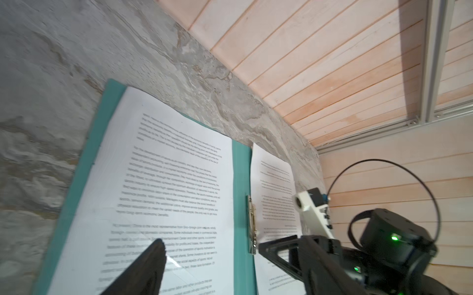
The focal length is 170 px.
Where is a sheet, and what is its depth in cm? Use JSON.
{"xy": [158, 189], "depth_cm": 21.5}
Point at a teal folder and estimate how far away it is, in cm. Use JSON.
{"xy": [244, 264], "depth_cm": 28.5}
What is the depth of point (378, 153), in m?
0.70
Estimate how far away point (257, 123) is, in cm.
44.9
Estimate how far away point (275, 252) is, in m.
0.26
